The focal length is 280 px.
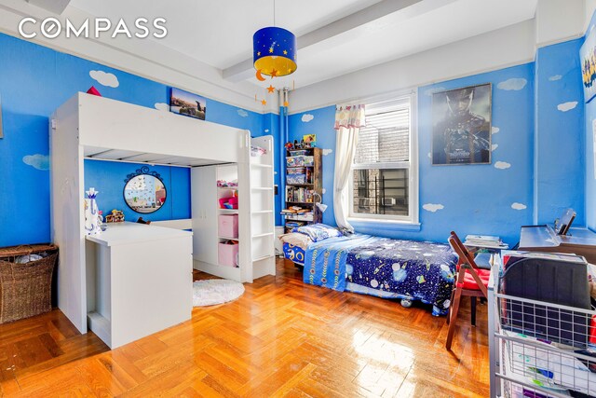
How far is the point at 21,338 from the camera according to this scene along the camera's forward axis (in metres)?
2.24

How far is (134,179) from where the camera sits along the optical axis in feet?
11.7

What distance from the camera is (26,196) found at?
2.78 m

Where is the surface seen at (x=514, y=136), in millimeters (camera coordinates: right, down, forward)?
(2503, -721, 3264)

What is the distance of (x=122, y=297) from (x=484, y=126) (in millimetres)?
4157

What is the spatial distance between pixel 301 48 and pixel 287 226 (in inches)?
107

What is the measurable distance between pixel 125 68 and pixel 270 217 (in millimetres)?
2552

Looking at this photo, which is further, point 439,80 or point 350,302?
point 439,80

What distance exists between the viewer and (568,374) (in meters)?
0.94

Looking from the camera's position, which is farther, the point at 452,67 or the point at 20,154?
the point at 452,67

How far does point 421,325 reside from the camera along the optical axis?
8.19 ft

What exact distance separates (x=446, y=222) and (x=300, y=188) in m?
2.29

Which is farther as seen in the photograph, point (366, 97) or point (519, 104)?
point (366, 97)

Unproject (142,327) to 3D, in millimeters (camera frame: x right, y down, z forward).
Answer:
(-1278, 1053, 2312)

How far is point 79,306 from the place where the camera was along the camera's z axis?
7.77 ft

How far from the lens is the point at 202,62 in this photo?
418 centimetres

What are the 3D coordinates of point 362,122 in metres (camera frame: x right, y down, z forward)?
(0.99, -1.17, 4.32)

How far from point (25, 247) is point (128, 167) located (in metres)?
1.28

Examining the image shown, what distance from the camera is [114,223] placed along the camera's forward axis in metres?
3.26

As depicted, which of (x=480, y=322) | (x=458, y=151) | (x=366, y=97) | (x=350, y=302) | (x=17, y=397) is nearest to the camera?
(x=17, y=397)

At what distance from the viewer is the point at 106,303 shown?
7.60ft

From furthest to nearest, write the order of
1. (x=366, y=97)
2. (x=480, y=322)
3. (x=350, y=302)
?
(x=366, y=97)
(x=350, y=302)
(x=480, y=322)

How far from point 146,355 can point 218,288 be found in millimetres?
1296
